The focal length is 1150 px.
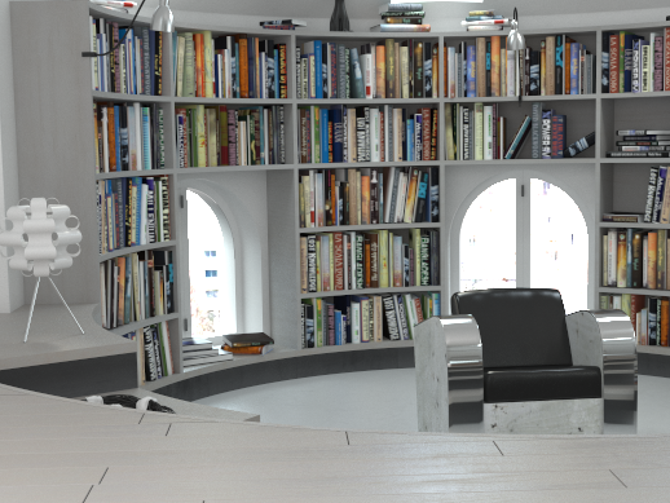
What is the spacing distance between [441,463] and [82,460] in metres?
0.82

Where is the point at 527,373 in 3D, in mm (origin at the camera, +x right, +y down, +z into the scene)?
(804, 509, 4793)

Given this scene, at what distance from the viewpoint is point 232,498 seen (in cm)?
231

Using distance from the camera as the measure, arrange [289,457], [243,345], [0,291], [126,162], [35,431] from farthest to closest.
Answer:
1. [243,345]
2. [126,162]
3. [0,291]
4. [35,431]
5. [289,457]

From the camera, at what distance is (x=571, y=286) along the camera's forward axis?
106ft

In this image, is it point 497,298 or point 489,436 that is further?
point 497,298

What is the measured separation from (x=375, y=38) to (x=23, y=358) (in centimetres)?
371

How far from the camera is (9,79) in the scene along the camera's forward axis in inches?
200

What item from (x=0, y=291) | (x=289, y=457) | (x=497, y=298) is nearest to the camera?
(x=289, y=457)

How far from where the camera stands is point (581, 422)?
4817 mm

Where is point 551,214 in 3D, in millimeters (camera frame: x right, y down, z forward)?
(6050, -1044, 32074)

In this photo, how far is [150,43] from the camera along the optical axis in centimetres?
602

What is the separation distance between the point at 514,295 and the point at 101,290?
1.96 m

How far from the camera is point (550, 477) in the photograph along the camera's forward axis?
7.93ft

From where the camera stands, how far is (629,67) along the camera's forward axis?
670 cm

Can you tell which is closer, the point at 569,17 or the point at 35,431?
the point at 35,431

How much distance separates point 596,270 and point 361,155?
158cm

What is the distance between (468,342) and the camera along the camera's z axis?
4.75m

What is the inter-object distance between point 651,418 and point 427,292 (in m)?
1.97

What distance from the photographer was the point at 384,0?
7.08 metres

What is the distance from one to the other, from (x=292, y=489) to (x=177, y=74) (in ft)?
13.6

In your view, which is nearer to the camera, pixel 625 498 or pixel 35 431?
pixel 625 498

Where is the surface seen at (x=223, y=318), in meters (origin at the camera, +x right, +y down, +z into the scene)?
(-2.75, 1.66, 28.18)
